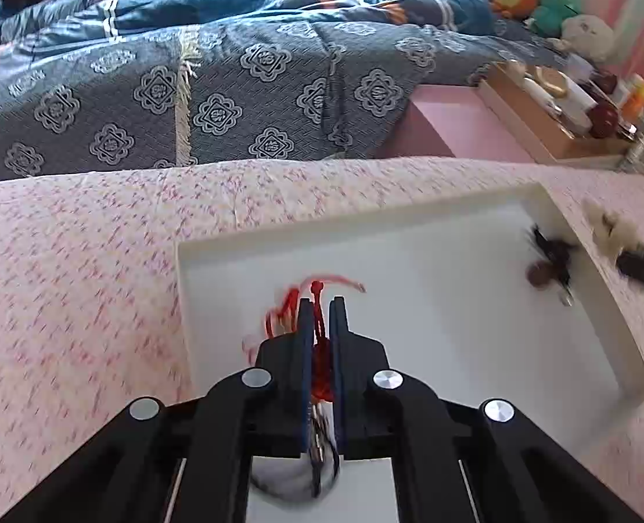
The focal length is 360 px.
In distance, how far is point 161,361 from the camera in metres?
0.206

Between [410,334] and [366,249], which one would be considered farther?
[366,249]

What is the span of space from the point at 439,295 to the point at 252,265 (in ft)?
0.452

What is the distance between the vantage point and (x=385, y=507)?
177mm

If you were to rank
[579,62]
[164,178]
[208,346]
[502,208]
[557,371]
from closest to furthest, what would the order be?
[208,346] < [557,371] < [164,178] < [502,208] < [579,62]

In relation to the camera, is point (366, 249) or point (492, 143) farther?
point (492, 143)

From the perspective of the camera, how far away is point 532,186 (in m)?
0.302

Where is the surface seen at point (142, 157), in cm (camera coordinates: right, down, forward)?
(-30.6, -17.1, 53.6)

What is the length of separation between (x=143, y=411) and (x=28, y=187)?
32.1cm

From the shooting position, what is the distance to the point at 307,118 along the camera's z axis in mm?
590

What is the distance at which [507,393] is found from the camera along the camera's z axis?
223 mm

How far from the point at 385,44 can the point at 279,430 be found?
0.636 metres

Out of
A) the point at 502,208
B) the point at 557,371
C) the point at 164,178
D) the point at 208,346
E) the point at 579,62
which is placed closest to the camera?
the point at 208,346

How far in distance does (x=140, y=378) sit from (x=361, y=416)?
0.177 meters

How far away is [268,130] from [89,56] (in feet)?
1.177

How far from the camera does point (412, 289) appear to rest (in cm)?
25.7

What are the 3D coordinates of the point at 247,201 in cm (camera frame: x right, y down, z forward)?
(-6.0, -4.7, 28.1)

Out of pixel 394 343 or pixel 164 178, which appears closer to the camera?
pixel 394 343

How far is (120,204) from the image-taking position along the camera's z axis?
10.28 inches

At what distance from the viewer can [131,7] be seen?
2.619 feet

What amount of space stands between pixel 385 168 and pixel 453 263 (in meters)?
0.112

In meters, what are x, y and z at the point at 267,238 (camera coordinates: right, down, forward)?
(-0.037, -0.015, 0.239)

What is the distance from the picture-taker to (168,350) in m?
0.211
